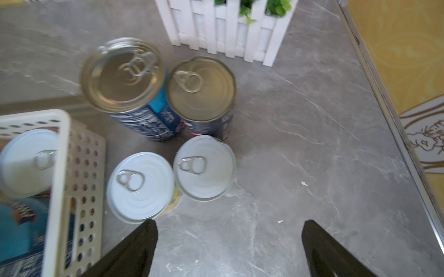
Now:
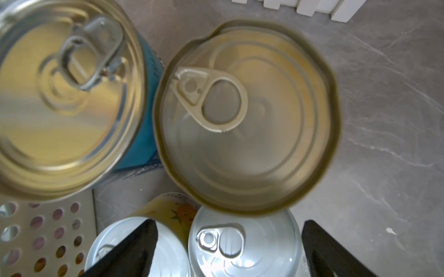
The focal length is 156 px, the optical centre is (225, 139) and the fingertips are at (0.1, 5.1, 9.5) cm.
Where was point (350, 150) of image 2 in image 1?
[277, 134]
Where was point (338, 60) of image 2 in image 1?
[268, 85]
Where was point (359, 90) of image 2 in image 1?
[280, 101]
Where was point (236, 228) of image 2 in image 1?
[201, 158]
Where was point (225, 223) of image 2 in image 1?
[195, 155]
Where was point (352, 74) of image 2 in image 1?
[276, 93]
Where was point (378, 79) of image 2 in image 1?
[290, 95]
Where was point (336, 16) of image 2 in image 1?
[264, 63]
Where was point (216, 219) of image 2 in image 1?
[190, 153]
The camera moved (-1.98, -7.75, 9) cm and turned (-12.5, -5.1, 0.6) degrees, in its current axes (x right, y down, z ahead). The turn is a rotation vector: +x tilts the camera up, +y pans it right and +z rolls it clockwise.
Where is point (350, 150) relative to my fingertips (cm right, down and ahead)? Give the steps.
Match in image 1: (277, 134)
Lens distortion: small
Corrected for the turn = (277, 134) rotated by (12.5, 5.1, -0.6) degrees = (295, 98)
Shift in x = 295 − 350 = -55 px
Pixels from centre = 295 − 225 = 70 px
Depth = (focal length × move right − pixels from centre × move ahead) ÷ shift = (156 × (-1.98) − 70 × 9) ÷ (-55) = (-308.88 − 630) ÷ (-55) = -938.88 ÷ (-55) = 17.1 cm
Right of the camera = (x − centre x) × depth ÷ focal length = (350 − 225) × 17.1 ÷ 156 = 13.7 cm
Down from the camera = (y − centre y) × depth ÷ focal length = (150 − 139) × 17.1 ÷ 156 = 1.2 cm
Offset = (right, down, depth) − fingertips = (13.7, 1.2, 17.1) − (0.1, 5.1, 9.5) = (13.6, -3.9, 7.6) cm
Between the fingers? no
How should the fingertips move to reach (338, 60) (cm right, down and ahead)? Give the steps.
Match in image 1: (268, 85)
Lens distortion: small
Corrected for the turn = (268, 85) rotated by (12.5, 5.1, -0.6) degrees = (288, 40)
Shift in x = 288 − 338 = -50 px
Pixels from centre = 288 − 225 = 63 px
Depth = (focal length × move right − pixels from centre × move ahead) ÷ shift = (156 × (-1.98) − 63 × 9) ÷ (-50) = (-308.88 − 567) ÷ (-50) = -875.88 ÷ (-50) = 17.5 cm
Right of the camera ≈ 12.7 cm
Down from the camera ≈ -8.3 cm
Offset = (right, down, depth) − fingertips = (12.7, -8.3, 17.5) − (0.1, 5.1, 9.5) = (12.6, -13.4, 8.0) cm
Between the fingers? no
